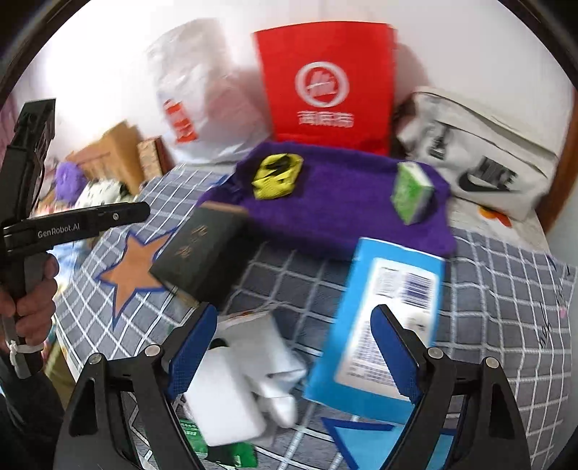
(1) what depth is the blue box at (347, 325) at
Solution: 16.2 centimetres
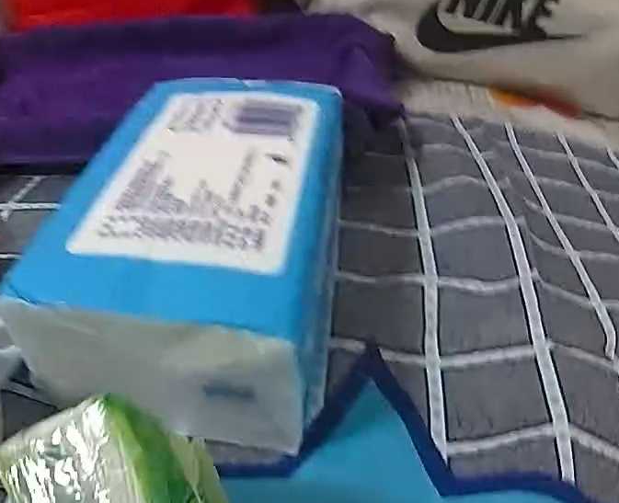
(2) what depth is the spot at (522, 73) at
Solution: 42.7 centimetres
